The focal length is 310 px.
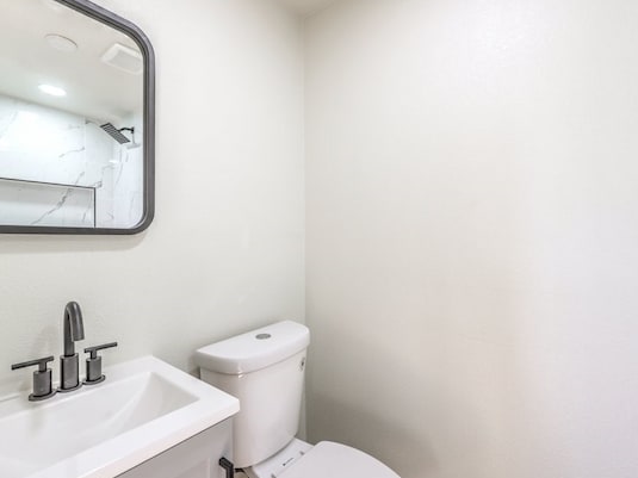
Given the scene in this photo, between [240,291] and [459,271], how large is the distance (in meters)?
0.85

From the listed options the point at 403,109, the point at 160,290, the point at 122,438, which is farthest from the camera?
the point at 403,109

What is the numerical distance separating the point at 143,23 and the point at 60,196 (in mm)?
615

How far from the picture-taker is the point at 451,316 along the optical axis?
47.0 inches

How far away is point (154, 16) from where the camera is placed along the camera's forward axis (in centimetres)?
102

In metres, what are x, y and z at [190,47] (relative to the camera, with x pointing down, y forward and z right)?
(-0.69, 1.12, -0.46)

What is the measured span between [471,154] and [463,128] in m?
0.10

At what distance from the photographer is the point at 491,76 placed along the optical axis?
1116mm

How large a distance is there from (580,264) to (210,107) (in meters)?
1.34

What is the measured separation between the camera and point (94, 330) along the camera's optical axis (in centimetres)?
88

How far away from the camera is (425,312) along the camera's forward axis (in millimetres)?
1245

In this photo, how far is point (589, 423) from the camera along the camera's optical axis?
0.97m

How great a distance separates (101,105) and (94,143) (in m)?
0.12

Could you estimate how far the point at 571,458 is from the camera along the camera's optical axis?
0.99 m

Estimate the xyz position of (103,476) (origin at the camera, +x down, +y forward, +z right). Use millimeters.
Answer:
(404, 510, -368)

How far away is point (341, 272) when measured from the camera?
4.84ft

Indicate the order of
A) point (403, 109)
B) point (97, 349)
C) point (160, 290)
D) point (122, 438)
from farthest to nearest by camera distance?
point (403, 109), point (160, 290), point (97, 349), point (122, 438)

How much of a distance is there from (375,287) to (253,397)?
657 mm

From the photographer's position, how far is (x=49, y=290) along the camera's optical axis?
2.65ft

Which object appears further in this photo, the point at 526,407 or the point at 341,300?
the point at 341,300

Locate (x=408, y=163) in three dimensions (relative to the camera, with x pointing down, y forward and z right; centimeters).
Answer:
(-30, 129, 36)

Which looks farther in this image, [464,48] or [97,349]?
[464,48]

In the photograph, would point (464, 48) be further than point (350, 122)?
No
